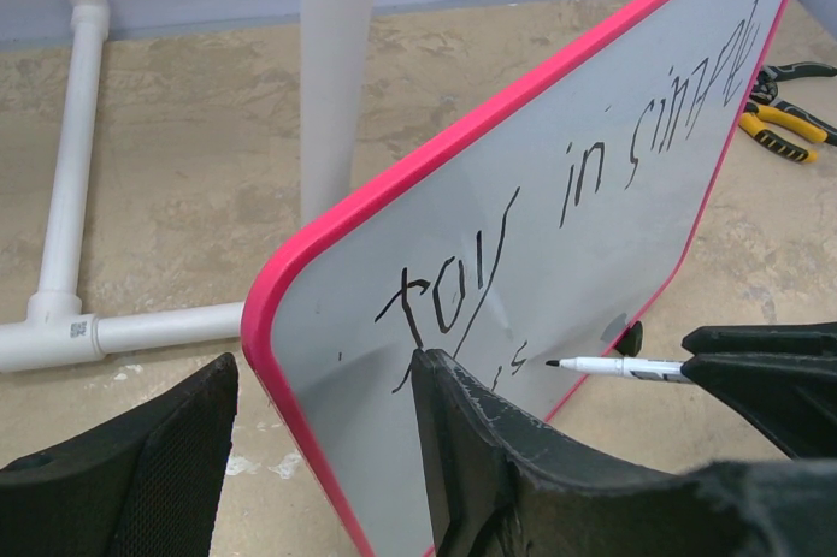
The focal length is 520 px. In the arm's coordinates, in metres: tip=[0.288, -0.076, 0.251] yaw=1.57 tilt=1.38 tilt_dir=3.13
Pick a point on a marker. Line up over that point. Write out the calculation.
Marker: at (642, 369)
Going straight down, the gripper lands at: (334, 357)
Offset right in the image ≈ 0.142 m
Offset up in the image ≈ 0.026 m, ignoring height (the point only appears below the landing spot because of the viewpoint)
Image right, in the arm's axes = (cos(yaw), sin(yaw)) = (cos(1.57), sin(1.57)) = (0.001, 1.000)
Image up, in the arm's axes = (-sin(yaw), cos(yaw)) = (-1.000, 0.001)
Move = offset right * image right + offset up * image up = 0.142 * (0.001, 1.000) + 0.026 * (-1.000, 0.001) = (-0.026, 0.142) m
Goal = tip + move = (0.288, -0.076) + (-0.026, 0.142) = (0.262, 0.066) m
Distance to move = sqrt((-0.026)^2 + 0.142^2) = 0.144 m
Lined up before moving (within 0.02 m)? 0.144 >= 0.02, so no
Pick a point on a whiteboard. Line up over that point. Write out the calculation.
Whiteboard: at (494, 256)
Going straight down, the gripper lands at: (334, 357)
Offset right in the image ≈ 0.059 m
Offset up in the image ≈ 0.048 m
Image right, in the arm's axes = (cos(yaw), sin(yaw)) = (cos(1.57), sin(1.57)) = (0.001, 1.000)
Image up, in the arm's axes = (-sin(yaw), cos(yaw)) = (-1.000, 0.001)
Move = offset right * image right + offset up * image up = 0.059 * (0.001, 1.000) + 0.048 * (-1.000, 0.001) = (-0.048, 0.059) m
Goal = tip + move = (0.288, -0.076) + (-0.048, 0.059) = (0.240, -0.017) m
Distance to move = sqrt((-0.048)^2 + 0.059^2) = 0.076 m
Lined up before moving (within 0.02 m)? 0.076 >= 0.02, so no
